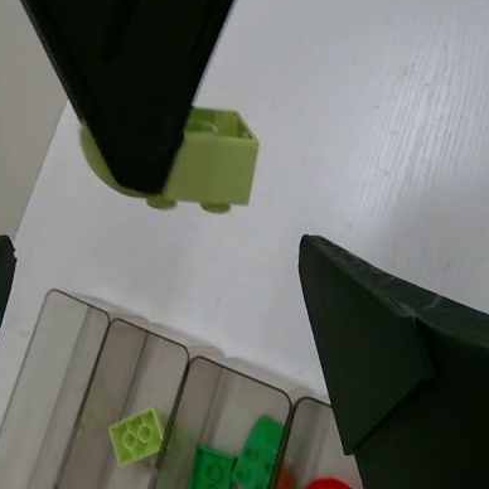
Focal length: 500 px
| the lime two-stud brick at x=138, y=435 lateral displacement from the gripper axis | 2.1 cm left |
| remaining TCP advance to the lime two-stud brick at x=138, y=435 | 1.5 cm |
